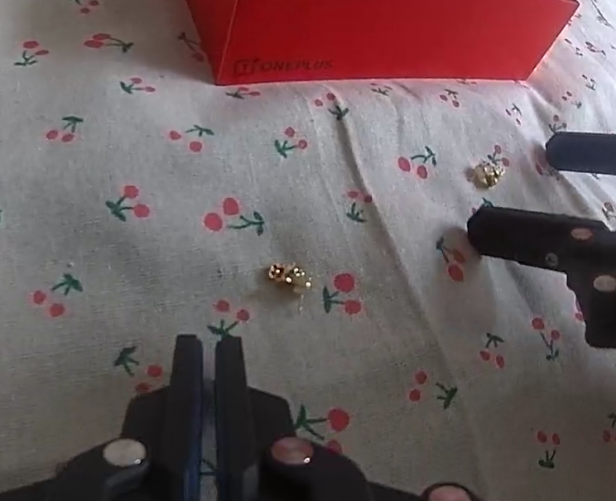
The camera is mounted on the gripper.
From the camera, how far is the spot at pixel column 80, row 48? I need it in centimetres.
16.3 centimetres.
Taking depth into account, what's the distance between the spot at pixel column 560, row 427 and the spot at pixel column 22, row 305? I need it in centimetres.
16.9 centimetres.
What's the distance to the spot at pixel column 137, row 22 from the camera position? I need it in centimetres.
17.8 centimetres.
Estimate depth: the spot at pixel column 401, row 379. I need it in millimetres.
142 millimetres.
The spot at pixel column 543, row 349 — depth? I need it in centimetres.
16.3 centimetres.
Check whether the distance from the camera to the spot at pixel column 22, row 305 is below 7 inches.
Yep.
